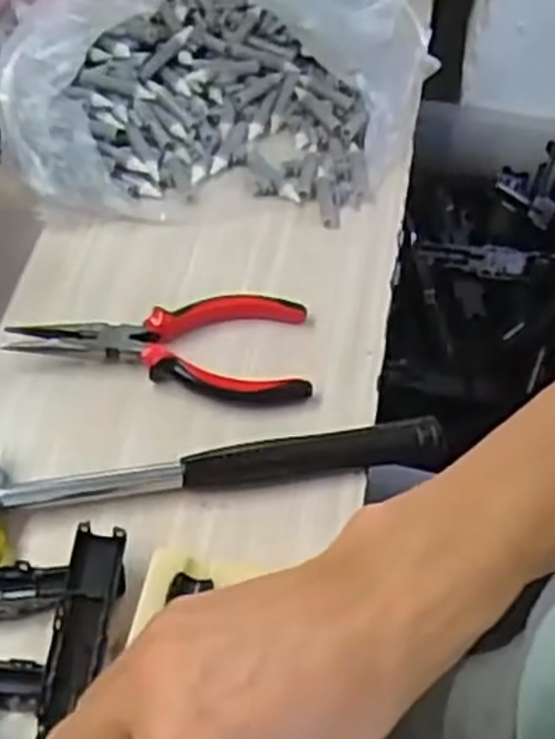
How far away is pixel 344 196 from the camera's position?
559 millimetres

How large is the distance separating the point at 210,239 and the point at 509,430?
248 millimetres

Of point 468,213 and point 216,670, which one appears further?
point 468,213

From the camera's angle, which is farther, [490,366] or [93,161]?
[490,366]

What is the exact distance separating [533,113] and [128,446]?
1.533 ft

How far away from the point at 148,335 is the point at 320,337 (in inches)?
3.77

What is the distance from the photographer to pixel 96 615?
0.38 metres

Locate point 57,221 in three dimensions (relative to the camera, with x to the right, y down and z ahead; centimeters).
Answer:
(-13.2, -8.9, 52.4)

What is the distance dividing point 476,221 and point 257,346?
0.30m

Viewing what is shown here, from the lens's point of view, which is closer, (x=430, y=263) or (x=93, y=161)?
(x=93, y=161)

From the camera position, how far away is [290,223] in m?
0.54

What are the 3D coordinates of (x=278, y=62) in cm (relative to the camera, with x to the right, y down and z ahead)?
(0.0, -21.2, 61.0)

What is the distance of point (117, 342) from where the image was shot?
46.8cm

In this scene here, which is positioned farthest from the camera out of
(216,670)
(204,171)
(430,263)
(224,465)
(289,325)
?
(430,263)

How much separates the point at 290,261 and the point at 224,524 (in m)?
0.17

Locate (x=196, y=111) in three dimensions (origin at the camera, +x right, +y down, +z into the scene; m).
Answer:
(-0.054, -0.171, 0.584)

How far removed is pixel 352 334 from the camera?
0.50 metres

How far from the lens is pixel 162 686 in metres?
0.28

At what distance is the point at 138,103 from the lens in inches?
22.47

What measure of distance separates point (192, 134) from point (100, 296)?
0.13m

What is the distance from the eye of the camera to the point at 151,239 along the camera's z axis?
0.53 meters

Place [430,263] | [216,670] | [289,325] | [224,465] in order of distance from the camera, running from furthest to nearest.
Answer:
[430,263] > [289,325] > [224,465] > [216,670]

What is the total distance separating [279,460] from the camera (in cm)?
44.1
